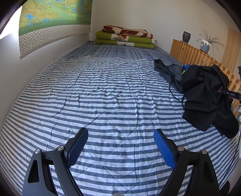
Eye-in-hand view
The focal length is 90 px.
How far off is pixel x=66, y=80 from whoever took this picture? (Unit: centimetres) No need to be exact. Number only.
45

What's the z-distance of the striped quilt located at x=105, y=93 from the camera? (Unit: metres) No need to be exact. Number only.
0.39

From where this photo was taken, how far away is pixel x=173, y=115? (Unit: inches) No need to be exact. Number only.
13

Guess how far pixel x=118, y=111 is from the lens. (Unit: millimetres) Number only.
327

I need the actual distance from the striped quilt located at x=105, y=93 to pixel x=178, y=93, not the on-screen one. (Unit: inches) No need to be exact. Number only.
15

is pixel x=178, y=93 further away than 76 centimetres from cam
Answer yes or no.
no

